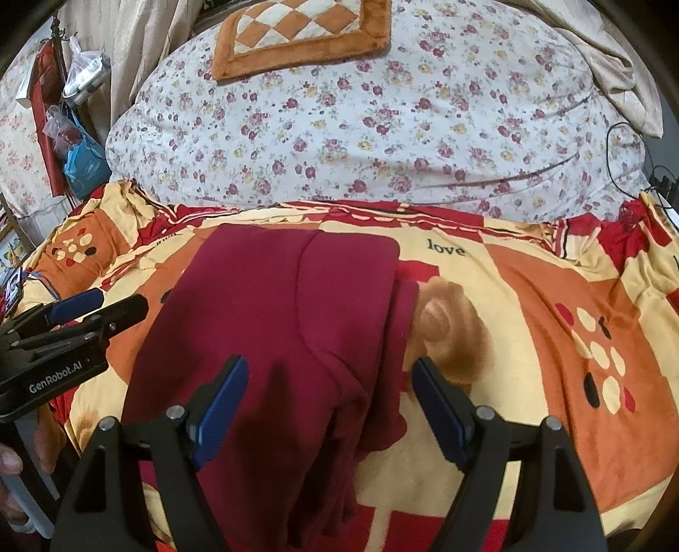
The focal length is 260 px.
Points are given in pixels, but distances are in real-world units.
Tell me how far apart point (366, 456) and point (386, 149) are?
436mm

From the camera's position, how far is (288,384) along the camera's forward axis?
136 millimetres

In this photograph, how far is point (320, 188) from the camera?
0.451 metres

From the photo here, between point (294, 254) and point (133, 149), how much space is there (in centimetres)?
77.7

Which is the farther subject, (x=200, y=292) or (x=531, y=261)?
(x=531, y=261)

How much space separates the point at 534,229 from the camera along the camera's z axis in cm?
33.4

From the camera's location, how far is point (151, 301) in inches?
11.38

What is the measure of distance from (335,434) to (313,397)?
23mm

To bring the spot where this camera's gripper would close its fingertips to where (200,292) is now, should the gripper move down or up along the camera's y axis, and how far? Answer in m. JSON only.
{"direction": "up", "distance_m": 0.034}

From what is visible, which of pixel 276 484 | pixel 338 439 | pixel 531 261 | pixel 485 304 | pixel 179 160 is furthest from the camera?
pixel 179 160

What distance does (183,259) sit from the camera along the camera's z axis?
0.360 metres

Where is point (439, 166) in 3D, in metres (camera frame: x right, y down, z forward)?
(0.180, -0.201, 0.362)

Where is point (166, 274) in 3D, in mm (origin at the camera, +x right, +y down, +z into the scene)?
(-241, -22, 333)

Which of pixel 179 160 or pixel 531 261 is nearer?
pixel 531 261

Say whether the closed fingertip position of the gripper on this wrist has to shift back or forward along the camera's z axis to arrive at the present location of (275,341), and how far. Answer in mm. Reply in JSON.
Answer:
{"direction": "forward", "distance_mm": 29}

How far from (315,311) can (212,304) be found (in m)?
0.085

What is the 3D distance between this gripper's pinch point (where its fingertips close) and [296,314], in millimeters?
51

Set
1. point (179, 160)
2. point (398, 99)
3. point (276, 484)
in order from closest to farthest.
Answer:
1. point (276, 484)
2. point (398, 99)
3. point (179, 160)

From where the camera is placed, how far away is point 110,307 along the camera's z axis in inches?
4.71

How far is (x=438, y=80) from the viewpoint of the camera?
334 millimetres

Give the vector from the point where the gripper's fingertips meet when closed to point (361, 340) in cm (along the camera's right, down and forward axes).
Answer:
(1.8, -0.7, 2.0)

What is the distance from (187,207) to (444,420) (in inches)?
25.26

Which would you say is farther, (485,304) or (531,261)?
(531,261)

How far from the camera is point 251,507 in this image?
3.51 inches

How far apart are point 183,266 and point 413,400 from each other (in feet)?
1.129

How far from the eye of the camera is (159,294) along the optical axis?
0.974 feet

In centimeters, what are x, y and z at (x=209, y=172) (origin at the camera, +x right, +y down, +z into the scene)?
(-26.4, -26.2, 49.6)
